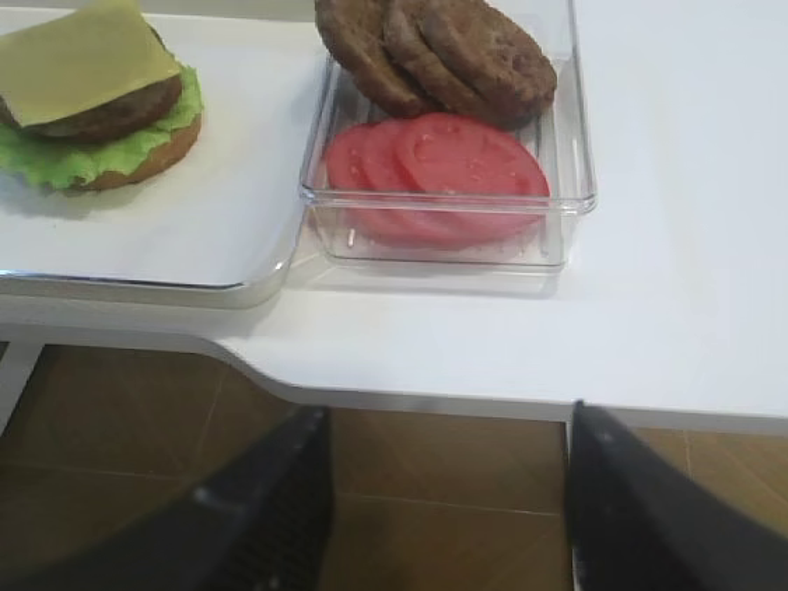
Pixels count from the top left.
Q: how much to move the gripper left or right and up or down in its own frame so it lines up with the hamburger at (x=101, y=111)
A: left by 171 mm, up by 36 mm
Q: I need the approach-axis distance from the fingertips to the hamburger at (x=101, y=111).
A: about 251 mm
